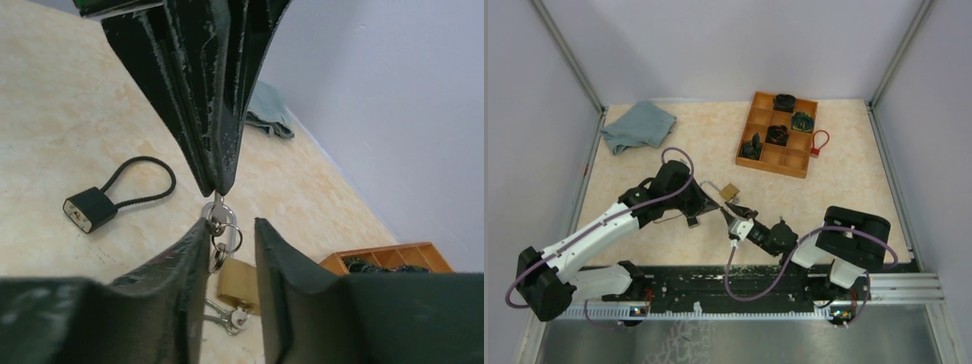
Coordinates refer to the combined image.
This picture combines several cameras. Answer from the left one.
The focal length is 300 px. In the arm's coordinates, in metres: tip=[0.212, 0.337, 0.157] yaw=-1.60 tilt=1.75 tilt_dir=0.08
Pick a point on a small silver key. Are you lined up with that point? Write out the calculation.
Small silver key: pixel (217, 205)
Spot straight below the gripper: (133, 338)
Offset right in the image: about -0.015 m (as if seen from straight overhead; perspective puts the point's pixel right of the landing spot)
Offset up in the image: about -0.003 m
Image right, in the arm's axes = (cos(yaw), sin(yaw)) = (cos(-1.60), sin(-1.60)) = (-0.029, -1.000)
Image up, in the arm's axes = (-sin(yaw), cos(yaw)) = (1.000, -0.029)
Move = offset right * image right + offset up * image up = -0.015 * (-0.029, -1.000) + (-0.003) * (1.000, -0.029) = (-0.003, 0.015) m
Goal = tip + move = (0.212, 0.337) + (-0.003, 0.015) = (0.209, 0.352) m
Distance to move = sqrt((-0.003)^2 + 0.015^2) = 0.015 m
Lined up (within 0.02 m)? 0.015 < 0.02, so yes
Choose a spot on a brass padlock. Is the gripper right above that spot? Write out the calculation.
Brass padlock: pixel (237, 285)
Spot straight below the gripper: (133, 338)
Offset right in the image: about 0.082 m
Offset up in the image: about 0.065 m
Image right, in the arm's axes = (cos(yaw), sin(yaw)) = (cos(-1.60), sin(-1.60)) = (-0.029, -1.000)
Image up, in the arm's axes = (-sin(yaw), cos(yaw)) = (1.000, -0.029)
Move = offset right * image right + offset up * image up = 0.082 * (-0.029, -1.000) + 0.065 * (1.000, -0.029) = (0.063, -0.084) m
Goal = tip + move = (0.212, 0.337) + (0.063, -0.084) = (0.275, 0.253) m
Distance to move = sqrt(0.063^2 + (-0.084)^2) = 0.105 m
Lined up (within 0.02 m)? 0.105 >= 0.02, so no
